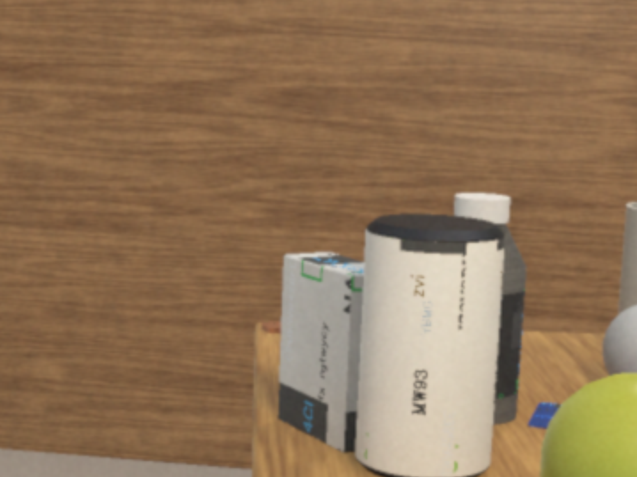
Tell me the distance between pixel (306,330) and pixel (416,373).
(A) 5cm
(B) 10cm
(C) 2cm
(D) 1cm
(B) 10cm
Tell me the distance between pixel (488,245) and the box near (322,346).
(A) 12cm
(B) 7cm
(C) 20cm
(A) 12cm
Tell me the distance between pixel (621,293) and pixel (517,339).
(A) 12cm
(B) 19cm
(B) 19cm
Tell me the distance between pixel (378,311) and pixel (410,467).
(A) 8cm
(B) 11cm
(A) 8cm
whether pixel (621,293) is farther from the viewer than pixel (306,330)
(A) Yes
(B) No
(A) Yes
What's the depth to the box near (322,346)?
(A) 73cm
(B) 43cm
(A) 73cm
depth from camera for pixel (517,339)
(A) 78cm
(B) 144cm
(A) 78cm
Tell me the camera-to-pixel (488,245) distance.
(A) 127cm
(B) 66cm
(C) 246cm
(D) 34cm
(B) 66cm
